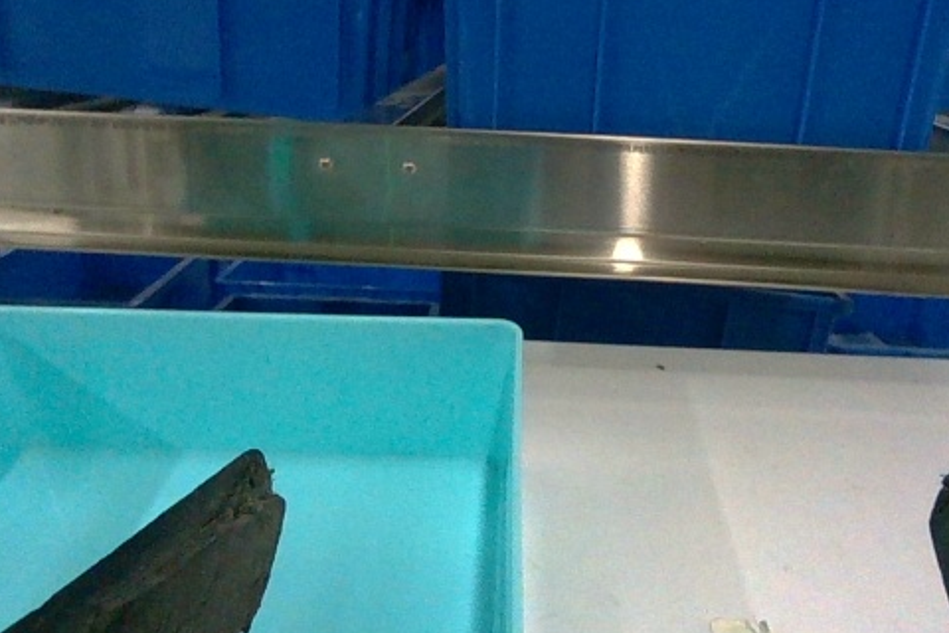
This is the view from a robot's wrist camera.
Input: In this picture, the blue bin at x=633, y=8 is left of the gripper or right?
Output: Going by the photo, right.
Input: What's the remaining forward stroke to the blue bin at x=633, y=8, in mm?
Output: The blue bin at x=633, y=8 is 441 mm ahead.
